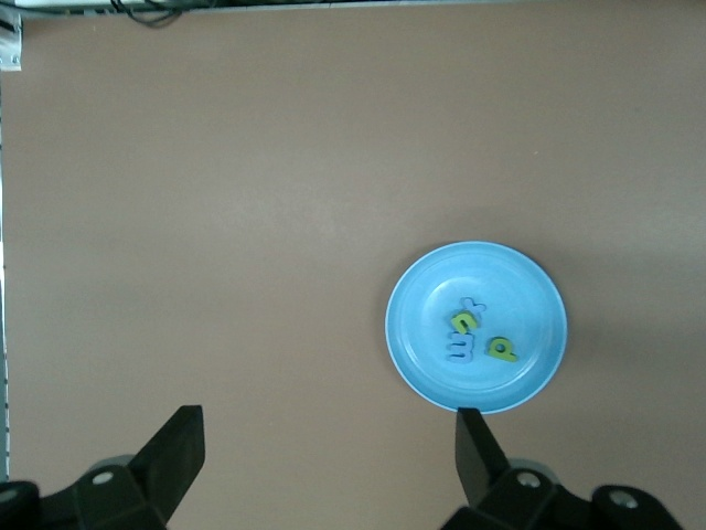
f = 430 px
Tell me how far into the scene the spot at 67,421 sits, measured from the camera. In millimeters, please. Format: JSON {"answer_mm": 639}
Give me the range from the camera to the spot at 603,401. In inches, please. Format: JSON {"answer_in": 19.1}
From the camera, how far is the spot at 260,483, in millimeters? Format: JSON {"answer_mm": 582}
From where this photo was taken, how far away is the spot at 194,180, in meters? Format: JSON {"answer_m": 0.565}
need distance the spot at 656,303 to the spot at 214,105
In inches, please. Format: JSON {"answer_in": 22.7}
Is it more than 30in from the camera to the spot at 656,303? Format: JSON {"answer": false}
